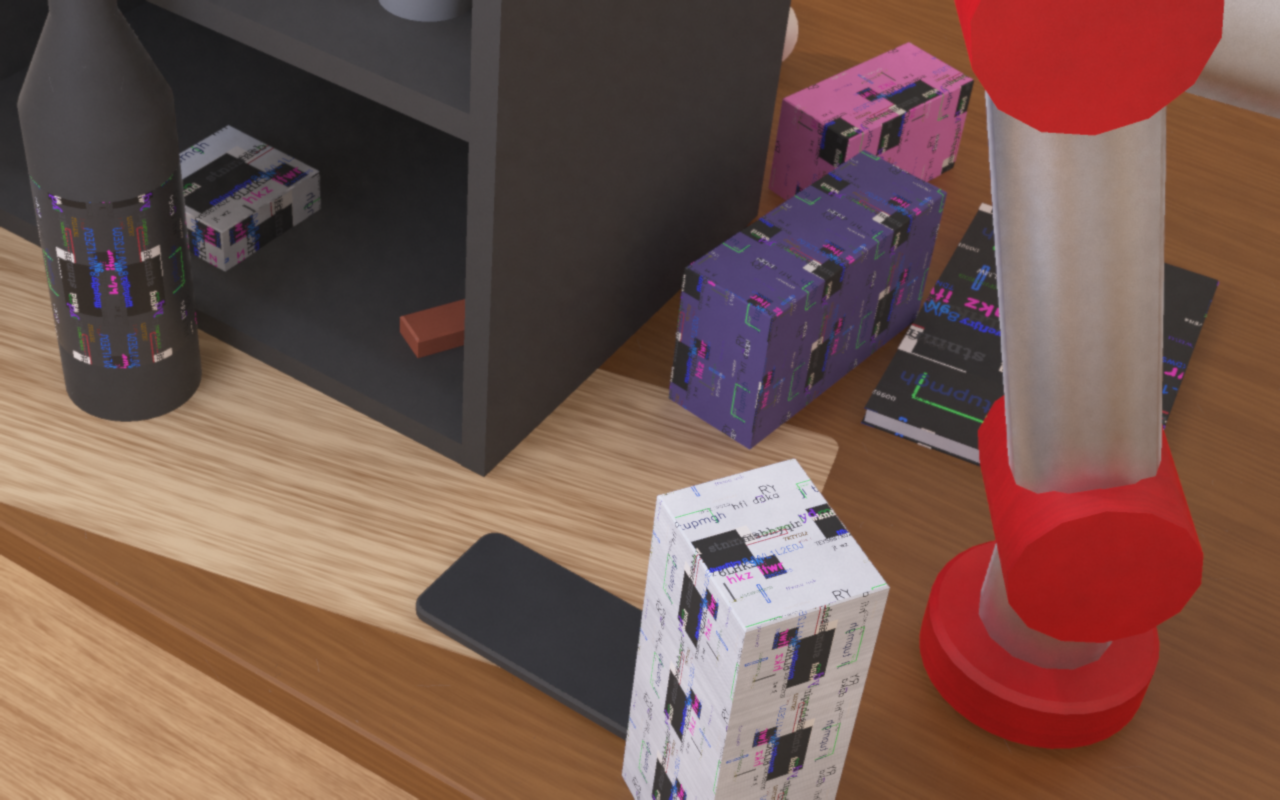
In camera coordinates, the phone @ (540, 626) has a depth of 91.1 cm.
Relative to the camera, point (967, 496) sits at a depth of 102.1 cm.
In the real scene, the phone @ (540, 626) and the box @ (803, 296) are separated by 23.2 cm, point to point.
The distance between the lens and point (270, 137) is 119.7 cm.
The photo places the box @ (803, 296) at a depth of 98.5 cm.
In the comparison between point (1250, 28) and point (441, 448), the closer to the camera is point (1250, 28).
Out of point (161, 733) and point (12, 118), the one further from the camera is point (161, 733).
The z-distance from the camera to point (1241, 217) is 125.2 cm.
